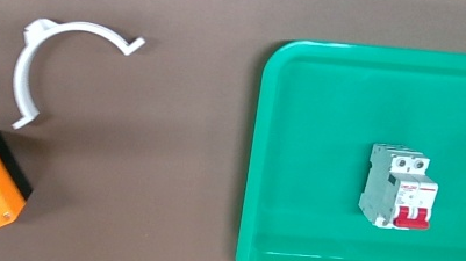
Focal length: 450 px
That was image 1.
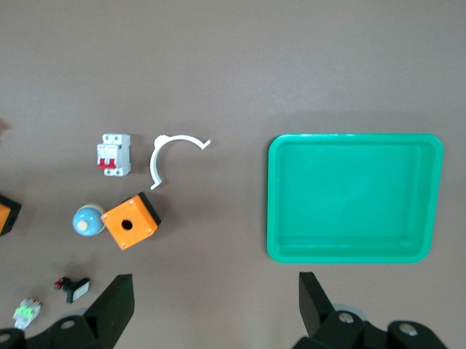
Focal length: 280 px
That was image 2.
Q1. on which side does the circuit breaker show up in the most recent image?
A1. left

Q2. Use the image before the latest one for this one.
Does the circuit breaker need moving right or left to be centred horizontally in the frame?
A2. left

